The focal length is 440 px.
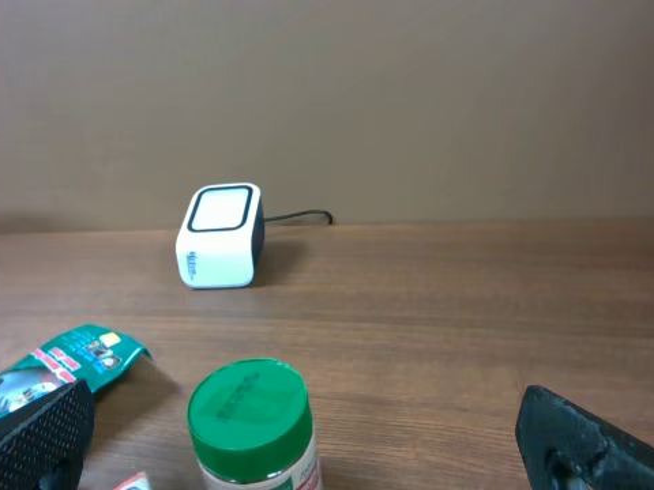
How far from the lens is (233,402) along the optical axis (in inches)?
9.20

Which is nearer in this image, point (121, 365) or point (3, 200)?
point (121, 365)

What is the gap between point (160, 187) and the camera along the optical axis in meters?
0.663

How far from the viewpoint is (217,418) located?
0.734ft

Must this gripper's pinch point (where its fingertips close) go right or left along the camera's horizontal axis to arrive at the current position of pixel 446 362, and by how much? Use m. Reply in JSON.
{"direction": "right", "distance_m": 0.103}

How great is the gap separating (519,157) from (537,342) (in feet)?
0.888

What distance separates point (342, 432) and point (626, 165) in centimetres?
48.0

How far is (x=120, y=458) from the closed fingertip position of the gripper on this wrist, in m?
0.281

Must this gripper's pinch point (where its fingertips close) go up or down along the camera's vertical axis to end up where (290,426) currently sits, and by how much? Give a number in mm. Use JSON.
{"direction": "down", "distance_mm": 54}

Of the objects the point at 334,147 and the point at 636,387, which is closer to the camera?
the point at 636,387

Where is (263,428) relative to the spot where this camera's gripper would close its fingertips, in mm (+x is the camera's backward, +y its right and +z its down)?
(-121, -26, 56)

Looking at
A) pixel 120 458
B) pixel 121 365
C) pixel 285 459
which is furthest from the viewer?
pixel 121 365

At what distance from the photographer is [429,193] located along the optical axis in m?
0.604

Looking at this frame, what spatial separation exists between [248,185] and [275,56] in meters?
0.165

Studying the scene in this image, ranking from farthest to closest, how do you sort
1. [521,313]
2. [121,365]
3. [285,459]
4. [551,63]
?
[551,63]
[521,313]
[121,365]
[285,459]

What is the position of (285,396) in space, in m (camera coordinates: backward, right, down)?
(-0.234, -0.022, 0.081)

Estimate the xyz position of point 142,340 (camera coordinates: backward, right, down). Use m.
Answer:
(-0.433, -0.185, 0.096)

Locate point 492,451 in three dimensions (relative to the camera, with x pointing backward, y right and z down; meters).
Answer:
(-0.291, 0.107, 0.134)

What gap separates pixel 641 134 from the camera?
530 mm

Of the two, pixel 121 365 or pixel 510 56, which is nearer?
pixel 121 365

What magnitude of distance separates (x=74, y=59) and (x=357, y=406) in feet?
1.927

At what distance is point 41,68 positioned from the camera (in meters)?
0.601

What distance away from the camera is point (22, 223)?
74.0cm

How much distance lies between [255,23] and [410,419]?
0.473 metres

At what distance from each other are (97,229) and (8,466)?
737mm

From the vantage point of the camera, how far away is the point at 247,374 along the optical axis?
251mm

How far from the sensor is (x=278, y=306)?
465 millimetres
